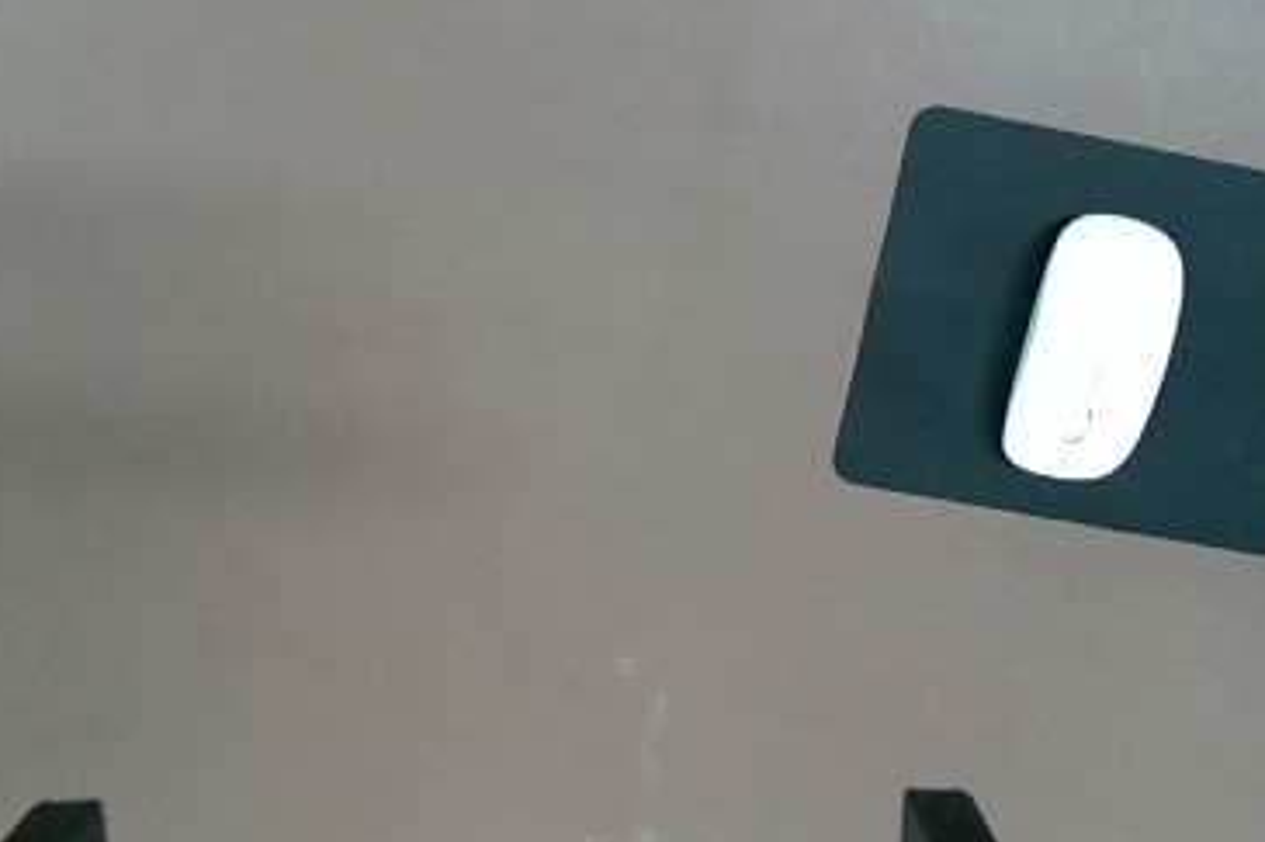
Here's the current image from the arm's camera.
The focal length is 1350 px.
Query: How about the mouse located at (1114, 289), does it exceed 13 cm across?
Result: No.
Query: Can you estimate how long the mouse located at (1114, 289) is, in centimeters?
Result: 11.0 cm.
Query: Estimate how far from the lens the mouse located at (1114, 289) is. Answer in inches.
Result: 21.3 in.
